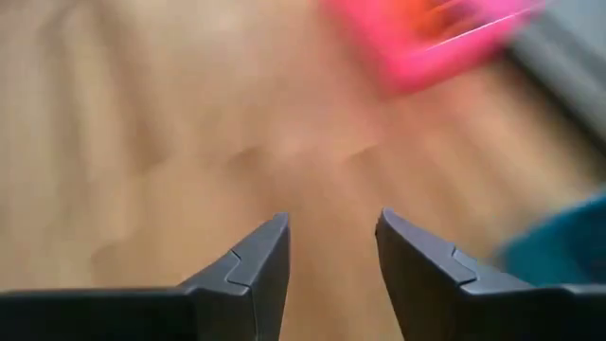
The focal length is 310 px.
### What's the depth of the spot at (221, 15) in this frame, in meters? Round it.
around 0.34 m

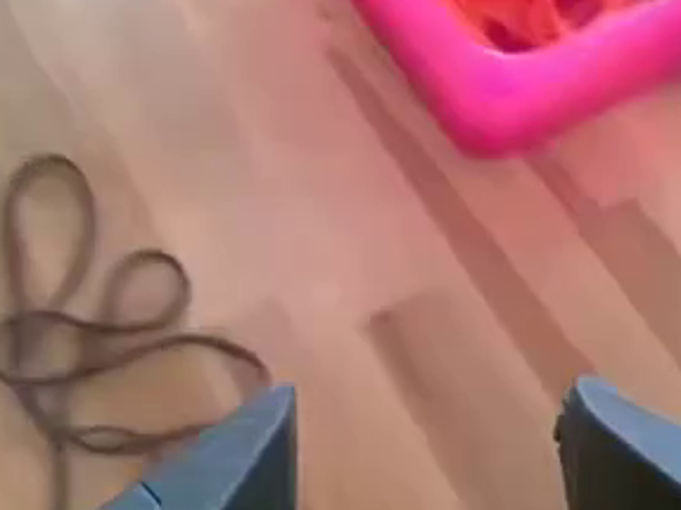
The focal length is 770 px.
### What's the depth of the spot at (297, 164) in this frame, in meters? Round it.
around 0.30 m

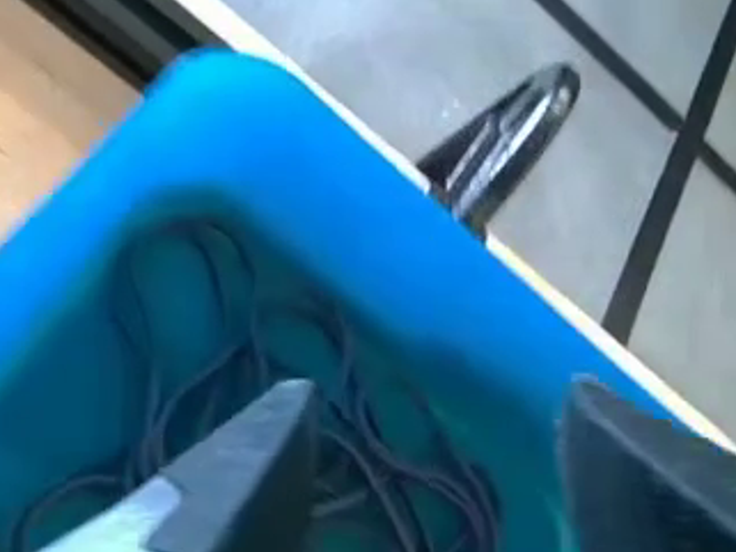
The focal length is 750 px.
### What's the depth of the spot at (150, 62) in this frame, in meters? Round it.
around 0.20 m

